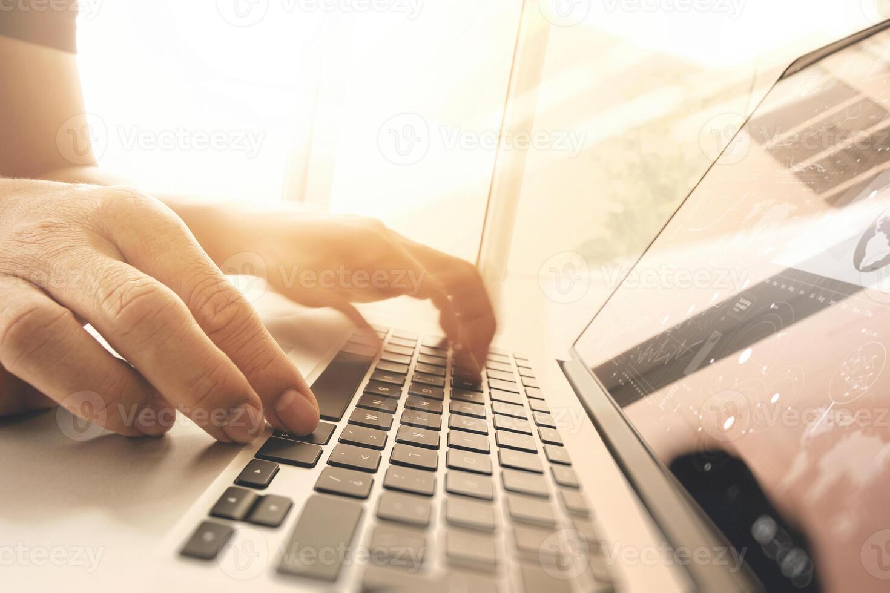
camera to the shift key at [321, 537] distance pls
Roughly 5.3 inches from the viewpoint.
